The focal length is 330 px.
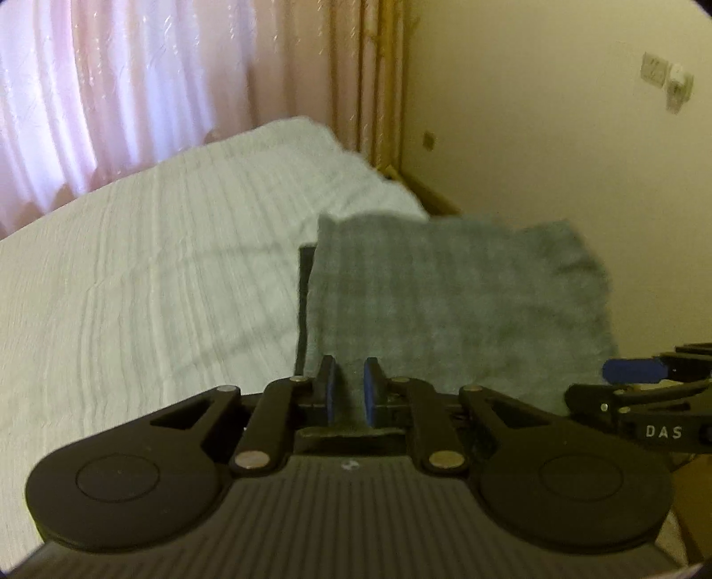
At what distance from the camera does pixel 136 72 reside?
2.170ft

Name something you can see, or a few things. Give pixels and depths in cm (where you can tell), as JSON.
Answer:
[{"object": "socket", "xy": [655, 69]}, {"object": "cream wall", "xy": [555, 134], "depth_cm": 82.5}, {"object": "folded grey-green garment", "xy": [453, 302]}, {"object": "white ribbed cover", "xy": [146, 277], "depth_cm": 45.0}]

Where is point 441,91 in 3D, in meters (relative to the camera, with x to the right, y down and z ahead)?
(0.361, -0.760, 1.105)

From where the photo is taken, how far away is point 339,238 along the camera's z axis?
0.24m

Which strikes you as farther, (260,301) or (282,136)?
(282,136)

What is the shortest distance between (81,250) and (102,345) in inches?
11.46

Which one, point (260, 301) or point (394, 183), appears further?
point (394, 183)

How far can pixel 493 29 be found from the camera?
794 millimetres

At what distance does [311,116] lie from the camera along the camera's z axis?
1.06 metres

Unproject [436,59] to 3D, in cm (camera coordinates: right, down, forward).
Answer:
(33.7, -88.2, 103.9)

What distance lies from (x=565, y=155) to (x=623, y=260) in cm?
39.5

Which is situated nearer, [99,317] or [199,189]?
[99,317]

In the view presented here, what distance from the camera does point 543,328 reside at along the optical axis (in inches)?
8.47

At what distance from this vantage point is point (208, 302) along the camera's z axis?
419 millimetres

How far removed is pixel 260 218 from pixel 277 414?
49.1cm

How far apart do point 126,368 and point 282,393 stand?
38.1 cm

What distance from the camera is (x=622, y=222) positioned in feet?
2.45

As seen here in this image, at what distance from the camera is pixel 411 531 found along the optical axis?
0.04m
